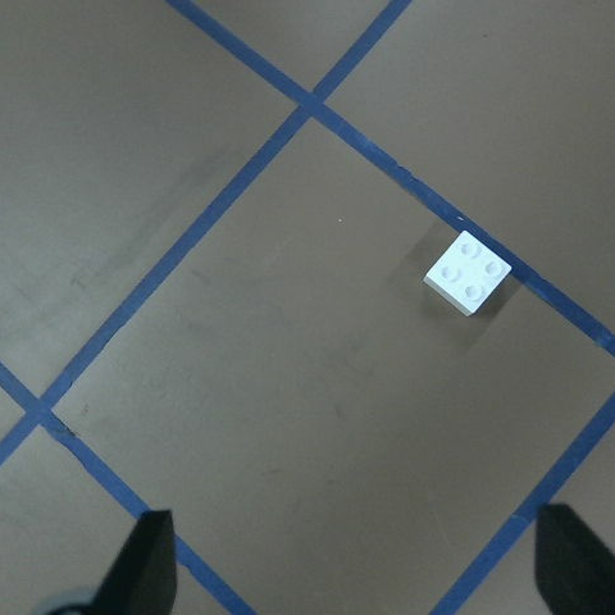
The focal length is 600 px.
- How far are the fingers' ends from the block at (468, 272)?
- Approximately 18.5 centimeters.
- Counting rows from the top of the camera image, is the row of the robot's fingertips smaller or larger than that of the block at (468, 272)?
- Larger.
